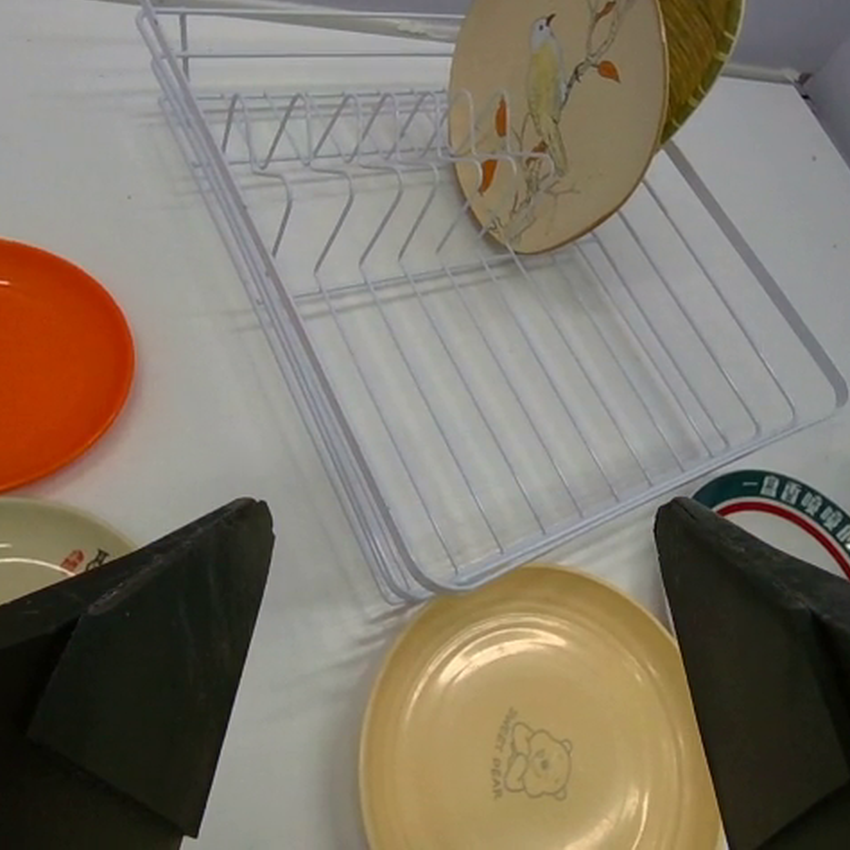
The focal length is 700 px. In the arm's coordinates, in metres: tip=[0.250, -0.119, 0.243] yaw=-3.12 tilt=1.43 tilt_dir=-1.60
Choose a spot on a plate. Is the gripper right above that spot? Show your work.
Plate: pixel (22, 339)
Spot straight below the gripper: (311, 694)
Error right in the picture ≈ -0.172 m
Error up in the picture ≈ 0.167 m
Picture right, in the arm's axes = (cos(yaw), sin(yaw)) = (cos(-3.12), sin(-3.12)) = (-1.000, -0.022)
Picture up, in the arm's axes = (-sin(yaw), cos(yaw)) = (0.022, -1.000)
Move = error right · picture right + error up · picture up = -0.172 · (-1.000, -0.022) + 0.167 · (0.022, -1.000) = (0.176, -0.163) m
New position = tip + move = (0.250, -0.119) + (0.176, -0.163) = (0.426, -0.282) m
Distance to move = √(0.176² + (-0.163)²) = 0.240 m
Lined up (within 0.02 m)? 0.240 ≥ 0.02, so no
